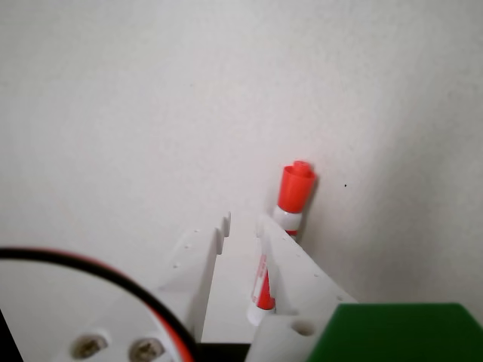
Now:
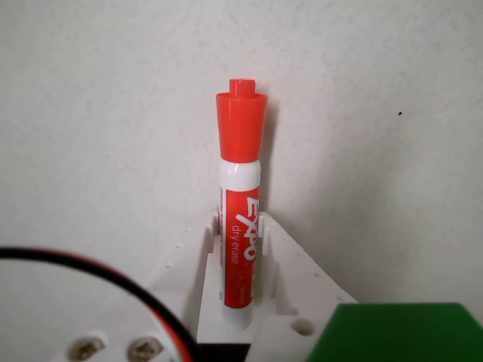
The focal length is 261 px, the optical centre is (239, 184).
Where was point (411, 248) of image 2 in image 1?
out of view
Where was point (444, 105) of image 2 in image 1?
out of view
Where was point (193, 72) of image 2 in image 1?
[328, 169]
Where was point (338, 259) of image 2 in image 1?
[442, 295]
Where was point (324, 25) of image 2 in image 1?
[428, 136]
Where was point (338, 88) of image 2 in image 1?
[440, 174]
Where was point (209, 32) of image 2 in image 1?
[342, 145]
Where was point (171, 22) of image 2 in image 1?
[316, 142]
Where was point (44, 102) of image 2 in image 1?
[224, 192]
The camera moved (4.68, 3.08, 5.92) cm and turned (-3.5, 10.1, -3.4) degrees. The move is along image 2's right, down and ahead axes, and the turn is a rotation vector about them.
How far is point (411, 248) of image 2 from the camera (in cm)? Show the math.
In image 1: out of view, so can't triangulate
Depth by eye ≈ 14.1 cm
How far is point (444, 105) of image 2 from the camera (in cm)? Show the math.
In image 1: out of view, so can't triangulate
Depth by eye ≈ 11.0 cm
